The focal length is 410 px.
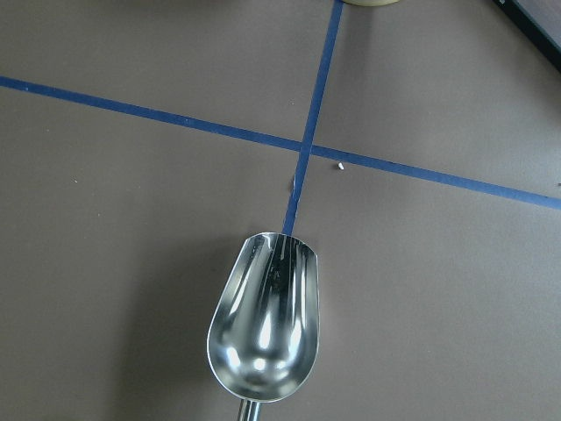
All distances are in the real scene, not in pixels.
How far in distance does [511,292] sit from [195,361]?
31.9cm

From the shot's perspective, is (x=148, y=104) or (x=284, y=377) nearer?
(x=284, y=377)

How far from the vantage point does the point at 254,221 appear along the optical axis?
404 mm

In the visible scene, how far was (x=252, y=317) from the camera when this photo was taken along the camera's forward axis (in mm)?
372

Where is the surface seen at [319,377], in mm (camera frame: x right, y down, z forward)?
(37, 163, 393)

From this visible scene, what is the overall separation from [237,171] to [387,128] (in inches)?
6.27

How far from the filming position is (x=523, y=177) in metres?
0.412

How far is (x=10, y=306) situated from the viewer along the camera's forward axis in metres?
0.393

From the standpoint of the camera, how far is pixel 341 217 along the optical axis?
40.5 cm

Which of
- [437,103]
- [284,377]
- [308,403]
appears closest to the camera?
[284,377]

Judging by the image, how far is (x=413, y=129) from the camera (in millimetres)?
413

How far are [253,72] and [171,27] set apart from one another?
0.318 ft

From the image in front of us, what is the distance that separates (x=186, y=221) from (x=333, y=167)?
15.7cm

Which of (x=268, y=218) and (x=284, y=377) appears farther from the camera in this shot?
(x=268, y=218)

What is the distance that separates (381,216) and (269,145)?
0.133 metres

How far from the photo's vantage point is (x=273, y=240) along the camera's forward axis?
39.4cm

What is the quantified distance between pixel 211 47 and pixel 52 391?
1.223 ft

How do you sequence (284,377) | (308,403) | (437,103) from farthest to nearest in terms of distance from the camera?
(437,103) > (308,403) > (284,377)

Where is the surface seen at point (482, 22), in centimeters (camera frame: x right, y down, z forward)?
(21.0, -19.5, 42.3)

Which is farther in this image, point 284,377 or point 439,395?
point 439,395

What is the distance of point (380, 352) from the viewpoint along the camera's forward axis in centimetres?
39.6

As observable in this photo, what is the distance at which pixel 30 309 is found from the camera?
0.393 meters

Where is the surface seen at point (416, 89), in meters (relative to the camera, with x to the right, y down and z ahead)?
(0.139, -0.123, 0.416)
